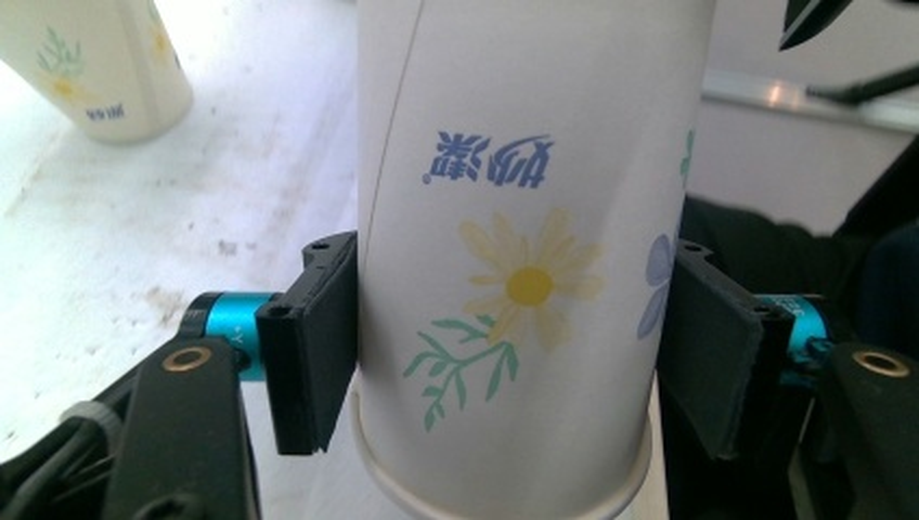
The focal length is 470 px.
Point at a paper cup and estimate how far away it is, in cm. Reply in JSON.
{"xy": [532, 94], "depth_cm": 5.6}
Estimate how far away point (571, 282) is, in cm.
6.3
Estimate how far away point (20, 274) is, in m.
0.188
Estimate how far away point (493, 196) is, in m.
0.060
